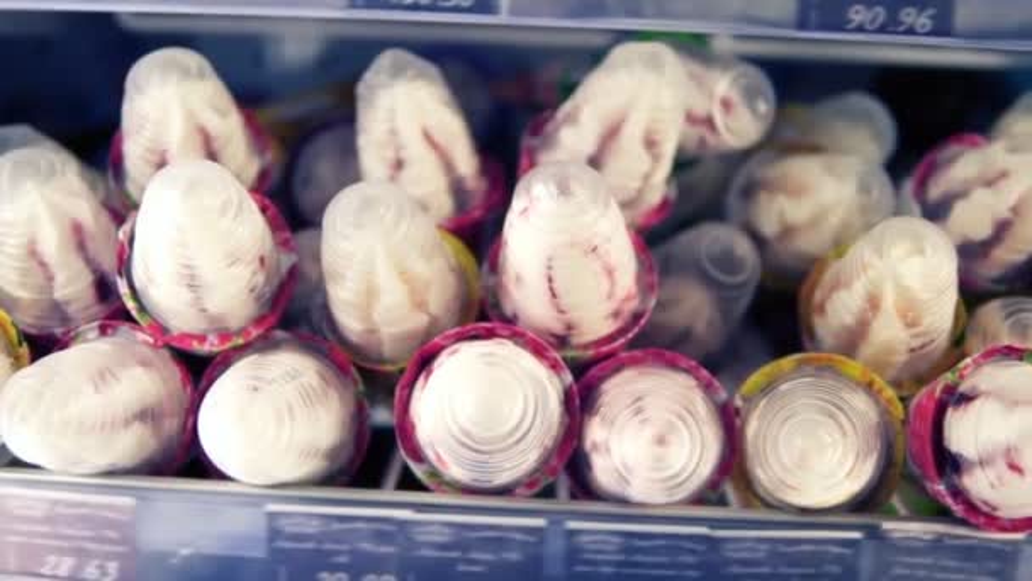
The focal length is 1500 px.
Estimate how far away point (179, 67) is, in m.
0.601
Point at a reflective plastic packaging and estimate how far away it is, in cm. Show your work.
Position in the image: (571, 265)
Endpoints: (535, 169), (603, 355)
Size in pixels = √((603 − 535)² + (355 − 169)²) = 198 px
Actual size ≈ 7.6 cm
Depth = focal length × actual size ÷ size in pixels = 1500 × 7.6 ÷ 198 = 57.6 cm
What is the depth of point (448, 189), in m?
0.647
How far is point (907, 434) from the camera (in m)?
0.590
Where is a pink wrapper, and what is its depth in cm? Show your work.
Position in the image: (471, 335)
Endpoints: (394, 410), (579, 405)
Size in pixels = √((579 − 394)² + (410 − 405)²) = 185 px
Actual size ≈ 7.0 cm
Depth = focal length × actual size ÷ size in pixels = 1500 × 7.0 ÷ 185 = 56.8 cm
